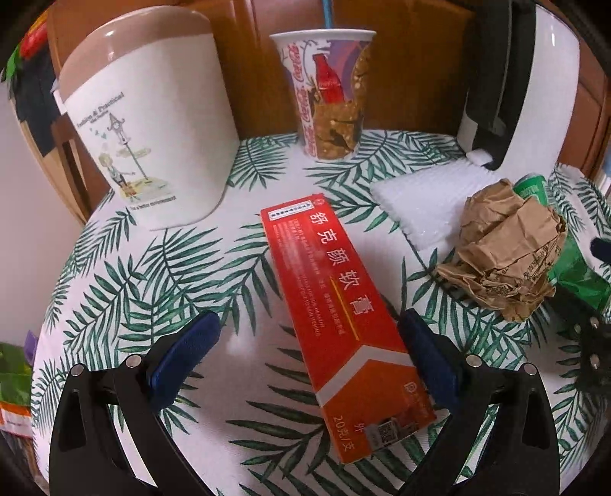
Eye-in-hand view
Which is farther from the spot the photo was taken from, the spot at (270, 418) or the tabletop near (160, 275)? tabletop near (160, 275)
Locate the red box and estimate the distance from the camera (centimeters). (340, 305), 9.7 centimetres
So how far away from us is the spot at (192, 173) in this picture in centimeters? Leave out the unit. 15.4
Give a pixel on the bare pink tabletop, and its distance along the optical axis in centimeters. not in the image
Where along the depth axis is the spot at (147, 140), counting from the camera in centimeters? Leave out the unit. 11.6
